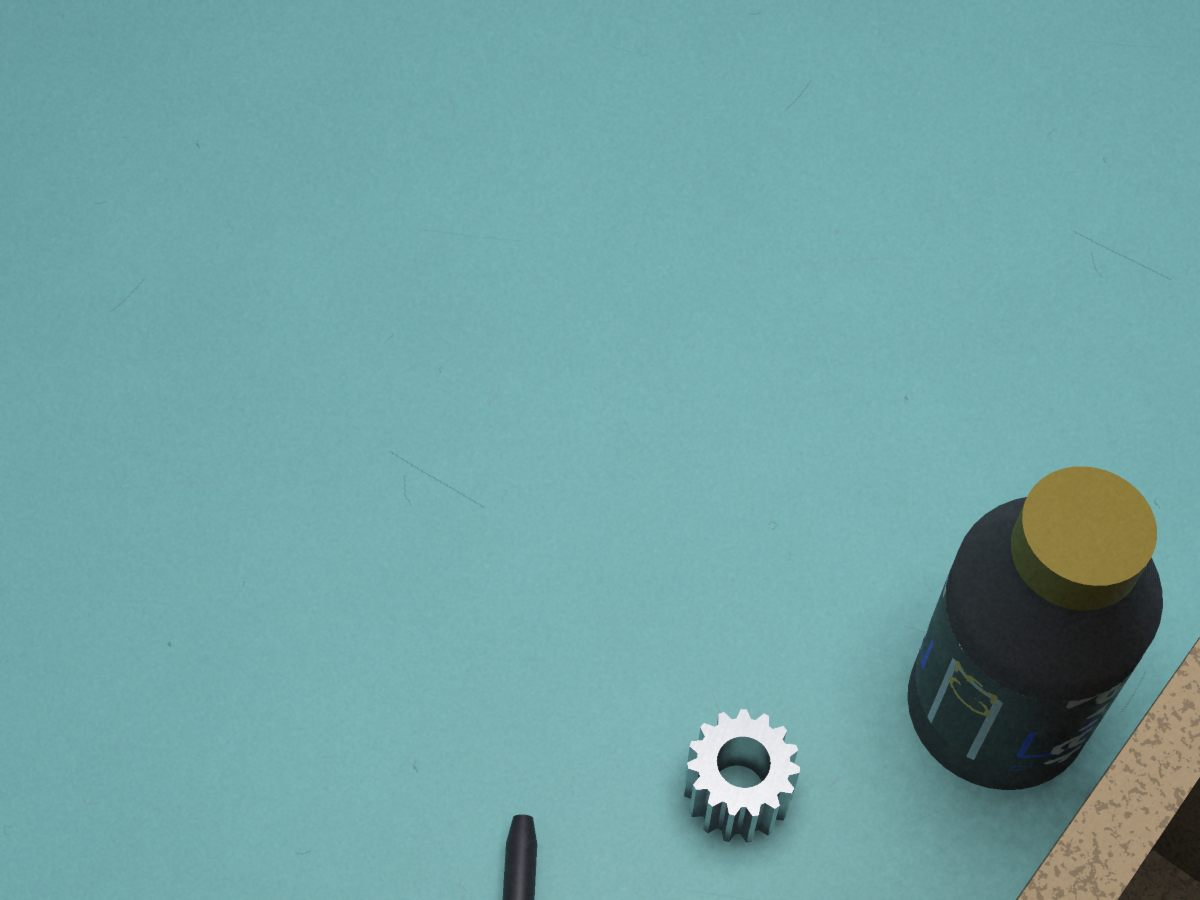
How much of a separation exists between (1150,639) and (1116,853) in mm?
184

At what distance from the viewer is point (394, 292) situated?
0.576 m

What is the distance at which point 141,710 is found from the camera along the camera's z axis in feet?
1.667

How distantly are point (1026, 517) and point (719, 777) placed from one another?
0.362ft

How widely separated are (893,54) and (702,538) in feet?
0.633

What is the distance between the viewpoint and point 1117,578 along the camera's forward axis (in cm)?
41.2

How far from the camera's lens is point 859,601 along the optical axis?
52.5 cm

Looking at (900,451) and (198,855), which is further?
(900,451)

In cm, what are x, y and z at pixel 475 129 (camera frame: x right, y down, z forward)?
(-4.0, -10.4, 60.7)

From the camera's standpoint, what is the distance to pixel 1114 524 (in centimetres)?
41.9

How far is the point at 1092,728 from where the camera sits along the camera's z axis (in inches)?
18.67

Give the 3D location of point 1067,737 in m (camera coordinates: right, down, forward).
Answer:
(0.117, 0.072, 0.468)

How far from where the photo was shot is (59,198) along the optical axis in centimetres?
59.3

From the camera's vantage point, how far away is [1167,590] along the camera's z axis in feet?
1.731

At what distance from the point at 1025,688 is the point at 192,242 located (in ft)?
0.966

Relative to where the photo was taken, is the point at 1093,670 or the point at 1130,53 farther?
the point at 1130,53

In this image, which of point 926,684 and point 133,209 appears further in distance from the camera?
point 133,209

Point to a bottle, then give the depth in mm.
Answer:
[1037,629], 429 mm
